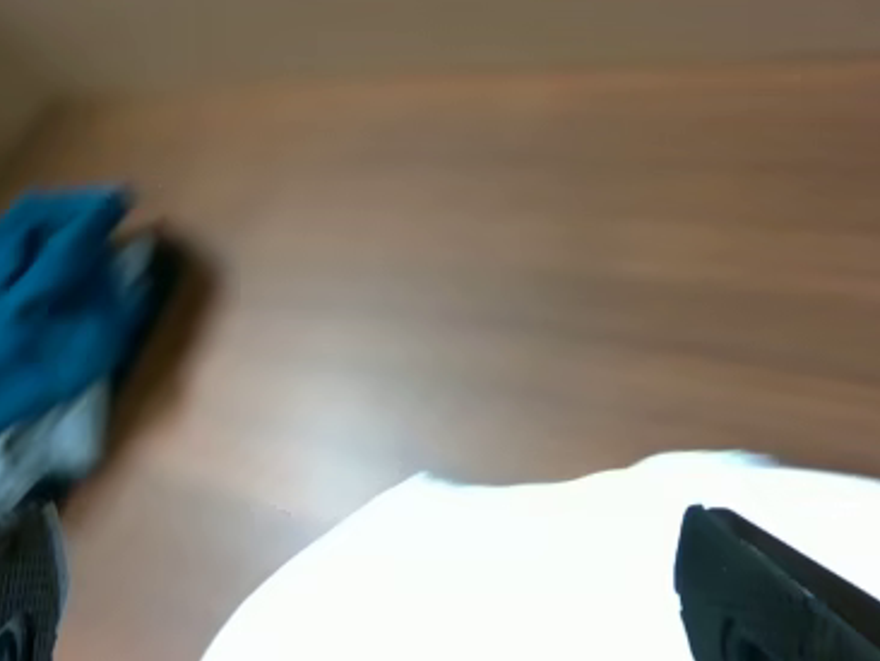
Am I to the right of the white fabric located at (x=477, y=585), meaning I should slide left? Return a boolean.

false

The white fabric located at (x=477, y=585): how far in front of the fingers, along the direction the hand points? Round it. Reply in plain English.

The forward offset of the white fabric located at (x=477, y=585) from the gripper's fingertips along the gripper's pointing direction is 9 inches.

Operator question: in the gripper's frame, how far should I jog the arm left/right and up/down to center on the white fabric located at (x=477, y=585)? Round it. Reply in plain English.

The in-plane displacement from the gripper axis to the white fabric located at (x=477, y=585) amounts to 2 inches to the right and 10 inches down.

